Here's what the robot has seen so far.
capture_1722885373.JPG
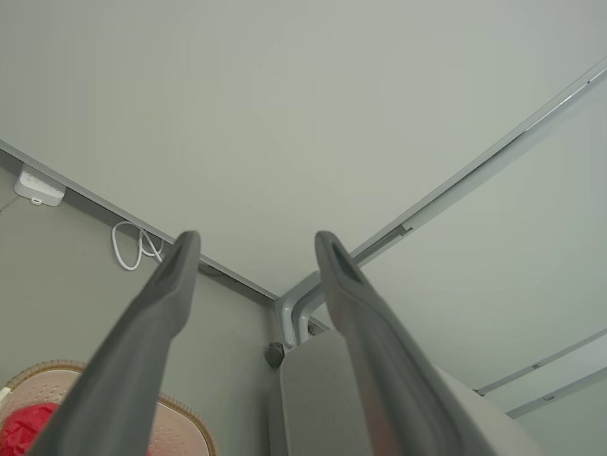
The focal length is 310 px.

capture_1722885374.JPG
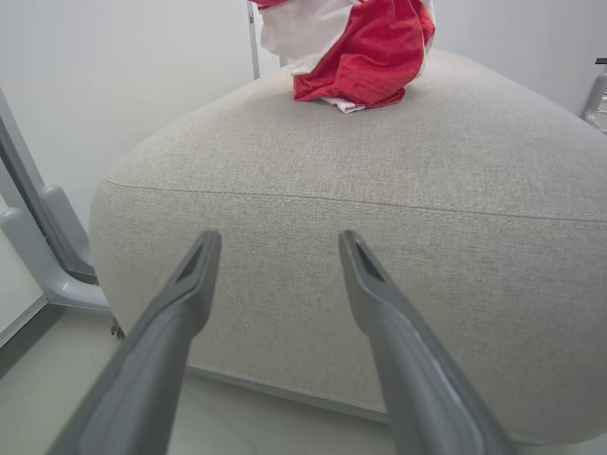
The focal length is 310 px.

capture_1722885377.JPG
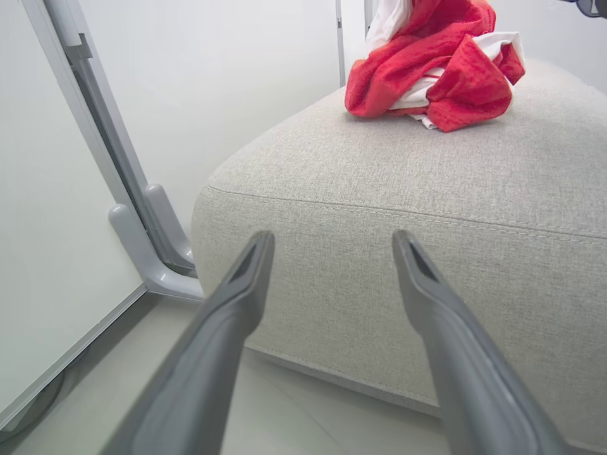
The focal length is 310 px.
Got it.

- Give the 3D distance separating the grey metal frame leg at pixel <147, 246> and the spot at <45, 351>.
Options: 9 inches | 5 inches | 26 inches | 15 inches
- 9 inches
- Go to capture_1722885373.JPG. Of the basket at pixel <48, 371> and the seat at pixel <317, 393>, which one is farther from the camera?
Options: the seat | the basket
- the seat
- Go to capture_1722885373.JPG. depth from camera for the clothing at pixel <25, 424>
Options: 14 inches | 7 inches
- 14 inches
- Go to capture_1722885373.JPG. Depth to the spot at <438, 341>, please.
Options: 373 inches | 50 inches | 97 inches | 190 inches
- 50 inches
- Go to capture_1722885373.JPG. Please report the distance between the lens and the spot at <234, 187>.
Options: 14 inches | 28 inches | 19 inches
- 28 inches
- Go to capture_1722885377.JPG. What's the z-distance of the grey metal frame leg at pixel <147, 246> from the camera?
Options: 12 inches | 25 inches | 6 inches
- 25 inches
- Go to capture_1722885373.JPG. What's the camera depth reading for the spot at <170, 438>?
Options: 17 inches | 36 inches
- 17 inches
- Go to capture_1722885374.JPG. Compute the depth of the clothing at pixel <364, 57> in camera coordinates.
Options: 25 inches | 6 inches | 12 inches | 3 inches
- 12 inches
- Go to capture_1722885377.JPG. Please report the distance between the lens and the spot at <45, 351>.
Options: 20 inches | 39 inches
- 20 inches
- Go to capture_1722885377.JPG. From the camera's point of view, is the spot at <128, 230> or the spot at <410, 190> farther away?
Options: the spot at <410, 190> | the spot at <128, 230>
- the spot at <128, 230>
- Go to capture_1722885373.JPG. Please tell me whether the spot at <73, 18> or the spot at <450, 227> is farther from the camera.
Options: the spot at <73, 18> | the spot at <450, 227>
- the spot at <450, 227>
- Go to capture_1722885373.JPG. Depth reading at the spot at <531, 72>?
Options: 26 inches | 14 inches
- 26 inches
